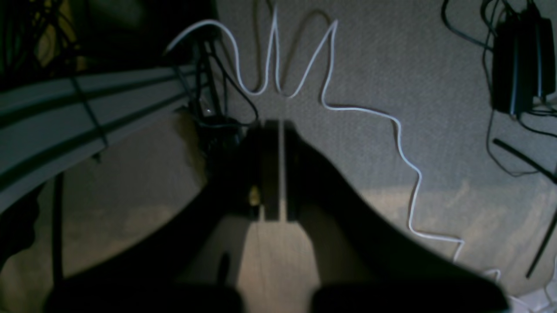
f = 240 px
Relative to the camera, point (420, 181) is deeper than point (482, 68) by 5.2 inches.
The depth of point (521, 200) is 30.7 inches.
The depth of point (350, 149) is 26.7 inches.
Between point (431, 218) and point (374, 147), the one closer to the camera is point (374, 147).
